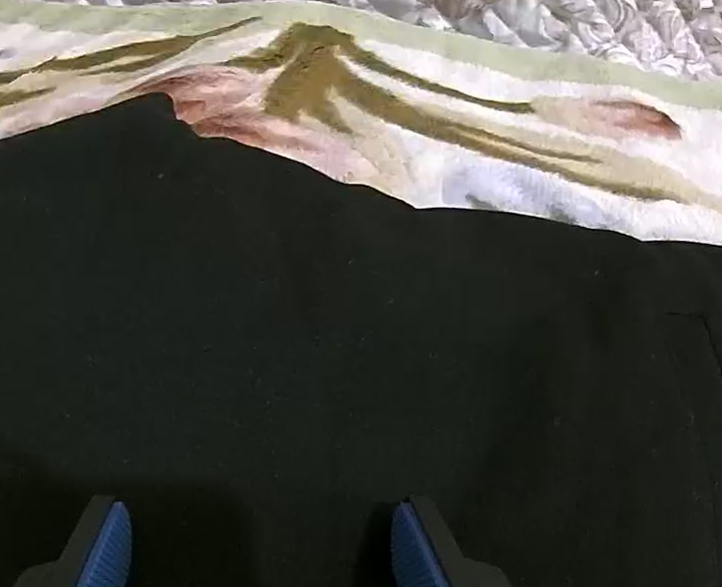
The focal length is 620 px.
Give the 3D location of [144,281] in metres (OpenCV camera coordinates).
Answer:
(-0.059, -0.004, 0.162)

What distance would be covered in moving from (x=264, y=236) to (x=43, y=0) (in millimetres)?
481

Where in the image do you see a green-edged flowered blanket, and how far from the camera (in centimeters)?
(563, 135), 30.2 centimeters

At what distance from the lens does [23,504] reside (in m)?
0.11

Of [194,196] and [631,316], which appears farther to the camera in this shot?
[194,196]

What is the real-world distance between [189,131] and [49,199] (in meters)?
0.06

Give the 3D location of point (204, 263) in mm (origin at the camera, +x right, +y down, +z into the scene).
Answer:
(-43, -9, 168)

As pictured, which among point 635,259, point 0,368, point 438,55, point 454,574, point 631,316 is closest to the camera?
point 454,574

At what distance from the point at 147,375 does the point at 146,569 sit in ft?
0.16

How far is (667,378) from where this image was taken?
0.14 m

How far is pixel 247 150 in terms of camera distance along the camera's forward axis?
0.674ft

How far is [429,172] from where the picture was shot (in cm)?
25.4

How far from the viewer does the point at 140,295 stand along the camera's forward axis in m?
0.16

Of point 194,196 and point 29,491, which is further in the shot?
point 194,196

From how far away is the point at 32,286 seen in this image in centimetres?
15.7

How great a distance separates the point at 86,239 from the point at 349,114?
16.1 centimetres

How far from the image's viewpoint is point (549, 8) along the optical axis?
436 millimetres

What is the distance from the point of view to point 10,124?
28.0 centimetres
